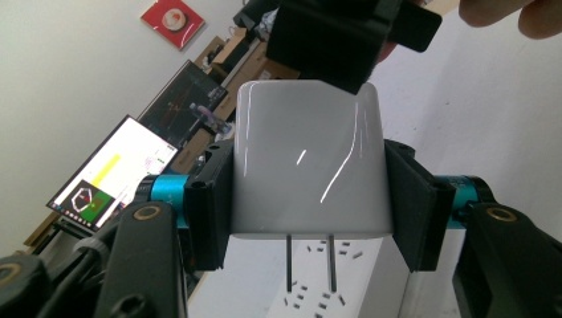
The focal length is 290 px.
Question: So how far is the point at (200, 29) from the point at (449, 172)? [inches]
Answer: ~131.9 inches

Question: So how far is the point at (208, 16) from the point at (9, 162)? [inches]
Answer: ~89.8 inches

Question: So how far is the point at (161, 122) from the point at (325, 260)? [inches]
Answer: ~67.3 inches

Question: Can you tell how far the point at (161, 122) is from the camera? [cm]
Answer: ~171.3 centimetres

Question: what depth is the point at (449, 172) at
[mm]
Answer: ~200 millimetres

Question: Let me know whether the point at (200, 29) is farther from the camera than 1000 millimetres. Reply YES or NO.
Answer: YES

